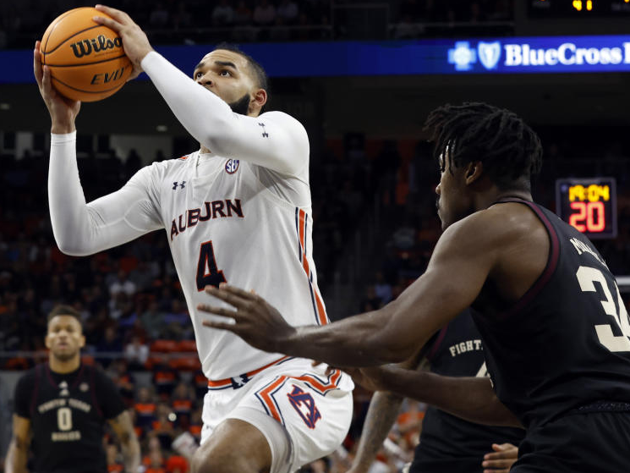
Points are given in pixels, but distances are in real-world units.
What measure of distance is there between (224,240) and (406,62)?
14749 millimetres

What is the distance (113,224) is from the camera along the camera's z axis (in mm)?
4669

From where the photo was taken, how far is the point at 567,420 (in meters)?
3.06

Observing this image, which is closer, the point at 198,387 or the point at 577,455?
the point at 577,455

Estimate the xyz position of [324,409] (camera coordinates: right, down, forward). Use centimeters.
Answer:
(4, 66, 410)

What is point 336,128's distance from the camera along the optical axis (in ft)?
79.9

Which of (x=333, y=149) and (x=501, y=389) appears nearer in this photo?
(x=501, y=389)

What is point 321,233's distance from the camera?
67.1ft

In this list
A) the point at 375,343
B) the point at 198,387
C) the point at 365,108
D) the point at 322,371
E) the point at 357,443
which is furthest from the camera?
the point at 365,108

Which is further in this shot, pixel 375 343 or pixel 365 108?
pixel 365 108

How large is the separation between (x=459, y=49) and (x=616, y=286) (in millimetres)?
15163

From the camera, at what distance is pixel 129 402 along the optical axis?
51.0 ft

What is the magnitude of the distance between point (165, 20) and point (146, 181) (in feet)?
51.9

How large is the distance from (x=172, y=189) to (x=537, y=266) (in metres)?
1.95

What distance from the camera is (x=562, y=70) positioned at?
57.5ft

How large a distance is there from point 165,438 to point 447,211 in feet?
37.5

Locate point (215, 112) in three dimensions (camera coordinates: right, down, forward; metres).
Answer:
(-0.36, -0.44, 3.83)

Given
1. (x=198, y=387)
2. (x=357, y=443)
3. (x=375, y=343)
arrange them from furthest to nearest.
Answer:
1. (x=198, y=387)
2. (x=357, y=443)
3. (x=375, y=343)

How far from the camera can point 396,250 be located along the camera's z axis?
63.7 ft

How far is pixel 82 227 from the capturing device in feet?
15.0

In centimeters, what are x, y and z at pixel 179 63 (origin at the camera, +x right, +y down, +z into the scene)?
(-232, -298, 1843)

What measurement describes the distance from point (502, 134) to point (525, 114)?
21.3 meters

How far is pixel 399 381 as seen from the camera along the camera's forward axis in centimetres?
379
